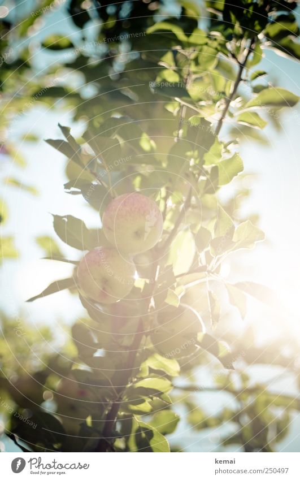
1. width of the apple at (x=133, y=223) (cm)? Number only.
7.2
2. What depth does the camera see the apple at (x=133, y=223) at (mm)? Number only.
568
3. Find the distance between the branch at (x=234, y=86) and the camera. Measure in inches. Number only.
24.2
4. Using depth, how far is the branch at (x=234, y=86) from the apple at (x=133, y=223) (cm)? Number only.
22.0
